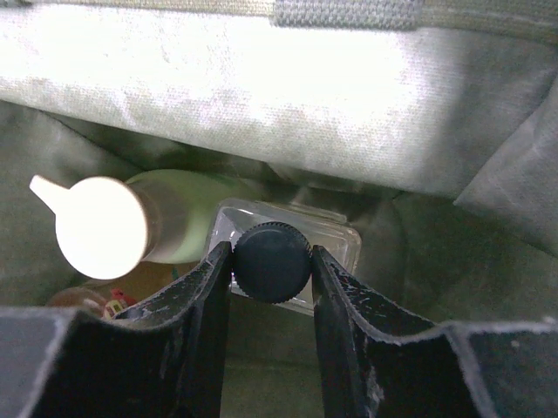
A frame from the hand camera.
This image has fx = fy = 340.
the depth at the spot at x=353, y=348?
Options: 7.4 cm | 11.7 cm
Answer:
7.4 cm
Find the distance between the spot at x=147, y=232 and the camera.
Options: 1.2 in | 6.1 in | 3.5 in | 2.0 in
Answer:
6.1 in
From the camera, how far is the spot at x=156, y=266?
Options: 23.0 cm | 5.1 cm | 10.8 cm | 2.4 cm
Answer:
23.0 cm
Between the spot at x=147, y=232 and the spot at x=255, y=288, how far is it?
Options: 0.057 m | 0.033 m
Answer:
0.057 m
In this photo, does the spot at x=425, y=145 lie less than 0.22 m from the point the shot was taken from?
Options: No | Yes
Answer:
Yes
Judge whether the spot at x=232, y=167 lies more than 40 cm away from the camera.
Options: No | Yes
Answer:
No
